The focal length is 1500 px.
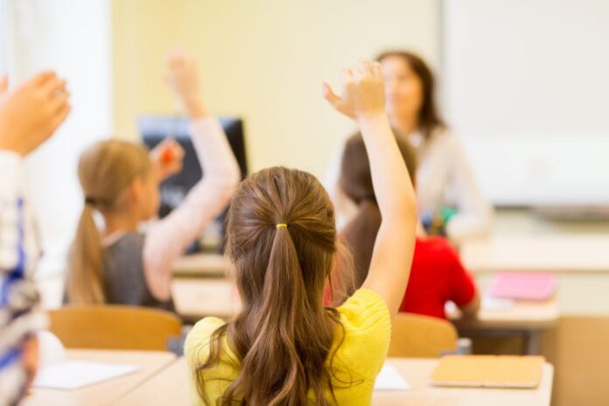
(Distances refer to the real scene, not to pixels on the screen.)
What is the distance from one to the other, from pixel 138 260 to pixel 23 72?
262 cm

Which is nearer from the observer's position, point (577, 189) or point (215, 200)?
point (215, 200)

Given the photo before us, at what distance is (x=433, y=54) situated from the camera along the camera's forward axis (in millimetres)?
7561

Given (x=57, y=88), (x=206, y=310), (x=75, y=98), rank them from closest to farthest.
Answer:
(x=57, y=88), (x=206, y=310), (x=75, y=98)

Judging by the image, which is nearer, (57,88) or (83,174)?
(57,88)

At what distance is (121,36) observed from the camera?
23.2ft

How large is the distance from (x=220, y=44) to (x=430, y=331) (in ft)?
16.1

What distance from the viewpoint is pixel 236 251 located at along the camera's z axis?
223 centimetres

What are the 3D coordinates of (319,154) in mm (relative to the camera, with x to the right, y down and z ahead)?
(81, -256, 7893)

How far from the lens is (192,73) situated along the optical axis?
357cm

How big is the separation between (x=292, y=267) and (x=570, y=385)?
2.84 m

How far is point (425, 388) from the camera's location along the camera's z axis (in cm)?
274

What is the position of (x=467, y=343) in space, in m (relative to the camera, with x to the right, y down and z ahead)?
(0.38, 0.33, 3.47)

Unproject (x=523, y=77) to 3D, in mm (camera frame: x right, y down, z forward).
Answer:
(1086, -622, 7414)

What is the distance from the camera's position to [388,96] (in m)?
5.64

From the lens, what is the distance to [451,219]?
5.64 metres

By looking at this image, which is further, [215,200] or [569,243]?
[569,243]

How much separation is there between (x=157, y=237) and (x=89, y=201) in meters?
0.24

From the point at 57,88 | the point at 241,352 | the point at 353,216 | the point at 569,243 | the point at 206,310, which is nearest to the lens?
the point at 57,88

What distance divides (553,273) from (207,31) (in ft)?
12.1

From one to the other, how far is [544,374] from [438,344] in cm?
58

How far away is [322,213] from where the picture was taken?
221 centimetres

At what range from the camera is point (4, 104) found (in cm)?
163
